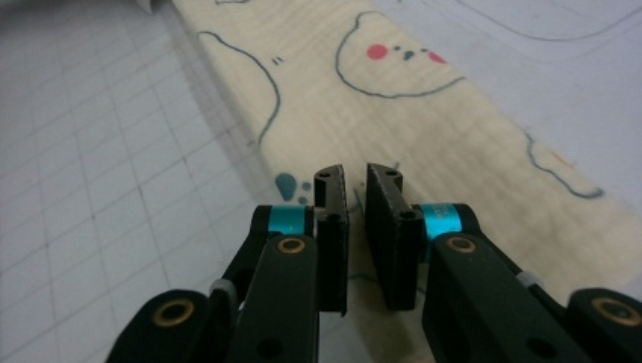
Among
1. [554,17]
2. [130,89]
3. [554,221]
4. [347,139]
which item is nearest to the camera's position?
[554,221]

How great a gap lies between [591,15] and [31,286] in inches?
10.31

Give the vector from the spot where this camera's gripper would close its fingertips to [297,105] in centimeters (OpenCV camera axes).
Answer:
(-1.8, -3.7, 1.8)

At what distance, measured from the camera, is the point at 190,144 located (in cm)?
15.4

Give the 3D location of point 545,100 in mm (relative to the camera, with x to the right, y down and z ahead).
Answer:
(85, -31, 124)

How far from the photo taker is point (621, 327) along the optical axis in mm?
49

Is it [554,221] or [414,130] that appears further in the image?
[414,130]

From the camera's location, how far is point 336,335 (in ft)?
0.341

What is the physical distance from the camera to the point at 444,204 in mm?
82

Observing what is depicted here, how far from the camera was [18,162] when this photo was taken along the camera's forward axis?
0.582 ft

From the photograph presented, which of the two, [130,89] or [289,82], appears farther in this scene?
[130,89]

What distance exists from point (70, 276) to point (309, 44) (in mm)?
145

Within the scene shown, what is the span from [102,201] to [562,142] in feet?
0.626

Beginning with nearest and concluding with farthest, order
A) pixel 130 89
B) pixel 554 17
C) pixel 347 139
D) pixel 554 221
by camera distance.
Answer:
pixel 554 221
pixel 347 139
pixel 554 17
pixel 130 89

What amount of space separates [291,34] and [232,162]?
0.070 meters

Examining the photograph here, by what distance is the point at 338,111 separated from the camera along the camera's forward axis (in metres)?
0.124

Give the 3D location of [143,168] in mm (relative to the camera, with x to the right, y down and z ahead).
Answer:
(-84, -6, 154)

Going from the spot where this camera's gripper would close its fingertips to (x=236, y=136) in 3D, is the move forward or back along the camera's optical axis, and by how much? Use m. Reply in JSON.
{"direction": "forward", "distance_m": 0.038}

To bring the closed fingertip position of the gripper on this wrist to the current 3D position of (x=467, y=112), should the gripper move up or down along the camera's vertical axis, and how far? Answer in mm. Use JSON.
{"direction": "up", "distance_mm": 32}

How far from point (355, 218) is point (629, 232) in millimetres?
75

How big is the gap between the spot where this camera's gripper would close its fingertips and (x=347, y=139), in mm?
21

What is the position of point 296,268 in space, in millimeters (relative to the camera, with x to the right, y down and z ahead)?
(-5, 16, 61)

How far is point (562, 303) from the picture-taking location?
0.077 metres

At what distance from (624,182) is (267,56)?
0.480 ft

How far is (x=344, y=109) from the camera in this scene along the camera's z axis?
0.405ft

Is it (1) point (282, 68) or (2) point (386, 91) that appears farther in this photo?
(1) point (282, 68)

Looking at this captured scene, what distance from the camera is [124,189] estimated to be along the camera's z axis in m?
0.151
